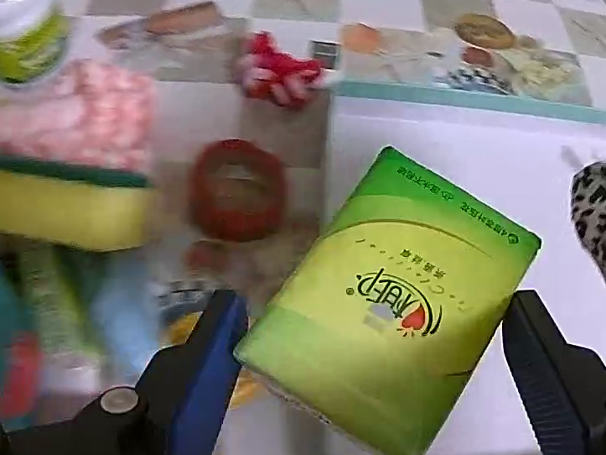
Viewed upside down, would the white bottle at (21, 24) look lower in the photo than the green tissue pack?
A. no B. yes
B
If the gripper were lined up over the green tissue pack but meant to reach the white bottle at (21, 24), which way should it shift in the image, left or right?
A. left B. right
A
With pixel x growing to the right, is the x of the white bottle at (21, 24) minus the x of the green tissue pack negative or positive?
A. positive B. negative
B
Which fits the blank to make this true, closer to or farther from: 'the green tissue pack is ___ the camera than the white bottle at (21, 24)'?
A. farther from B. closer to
B
